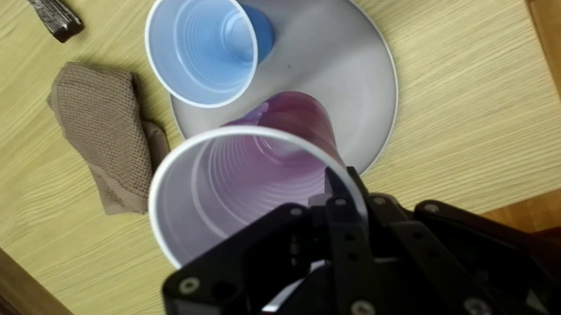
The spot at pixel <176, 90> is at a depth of 10.6 in.
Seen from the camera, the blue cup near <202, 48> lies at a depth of 12.5 in.
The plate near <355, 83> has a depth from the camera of 13.8 in.
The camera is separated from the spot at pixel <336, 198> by 5.0 in.
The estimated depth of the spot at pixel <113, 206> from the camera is 18.6 in.
